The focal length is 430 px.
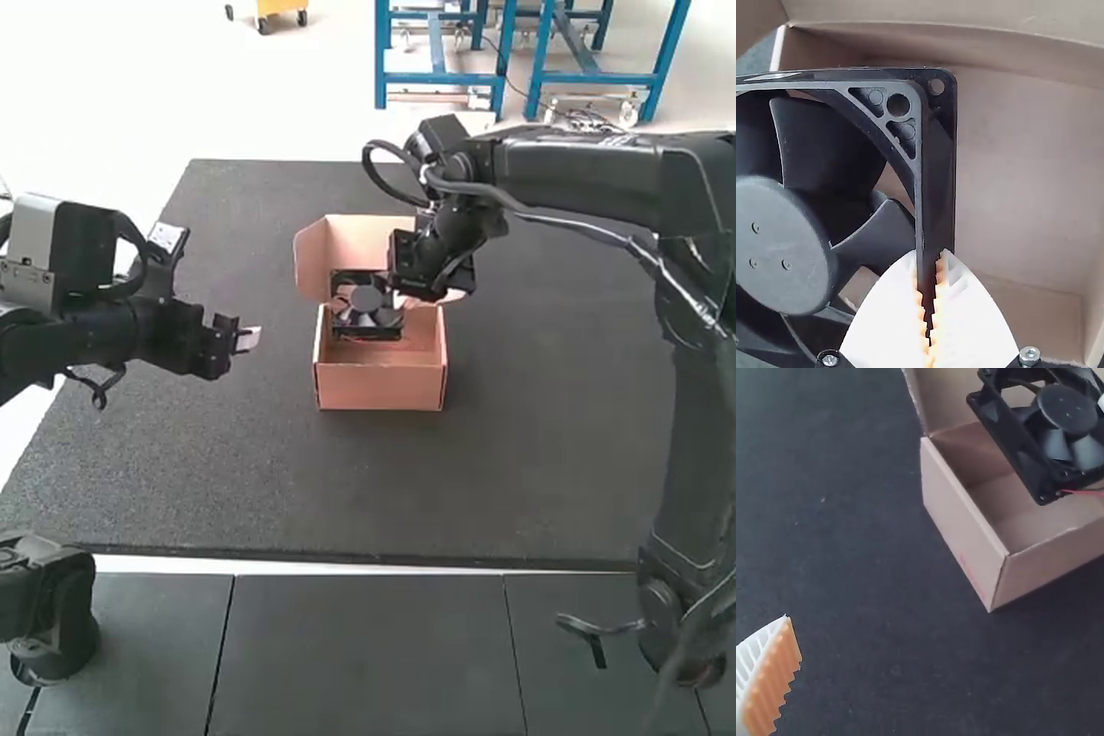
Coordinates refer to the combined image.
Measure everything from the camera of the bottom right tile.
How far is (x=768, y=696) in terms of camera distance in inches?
3.94

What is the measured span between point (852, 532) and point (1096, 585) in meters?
0.230

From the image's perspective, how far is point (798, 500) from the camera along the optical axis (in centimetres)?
41.1

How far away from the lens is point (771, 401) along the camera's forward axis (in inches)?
19.77

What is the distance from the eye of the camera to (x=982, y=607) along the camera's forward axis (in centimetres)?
34.9

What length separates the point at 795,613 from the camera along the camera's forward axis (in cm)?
34.9

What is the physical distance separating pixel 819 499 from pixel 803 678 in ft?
0.590

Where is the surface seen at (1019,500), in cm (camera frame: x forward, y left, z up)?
(40.2, -9.7, 5.1)

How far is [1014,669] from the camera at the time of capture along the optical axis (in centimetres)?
32.0

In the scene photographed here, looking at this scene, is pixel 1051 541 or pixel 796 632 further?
pixel 796 632

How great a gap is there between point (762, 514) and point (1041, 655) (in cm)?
30.0

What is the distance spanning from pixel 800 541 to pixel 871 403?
20.4 centimetres

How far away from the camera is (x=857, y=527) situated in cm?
39.2

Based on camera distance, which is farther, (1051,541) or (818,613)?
(818,613)

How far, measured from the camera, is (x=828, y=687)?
0.316 meters

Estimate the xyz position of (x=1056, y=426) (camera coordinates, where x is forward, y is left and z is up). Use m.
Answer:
(0.235, -0.081, 0.076)

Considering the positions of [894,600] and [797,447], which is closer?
[894,600]
